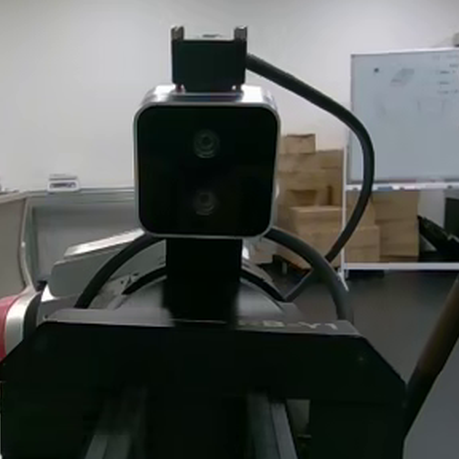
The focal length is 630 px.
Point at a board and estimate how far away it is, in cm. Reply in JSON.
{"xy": [415, 115], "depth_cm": 437.6}
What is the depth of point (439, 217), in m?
5.168
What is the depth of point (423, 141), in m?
4.407
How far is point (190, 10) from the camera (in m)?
4.949
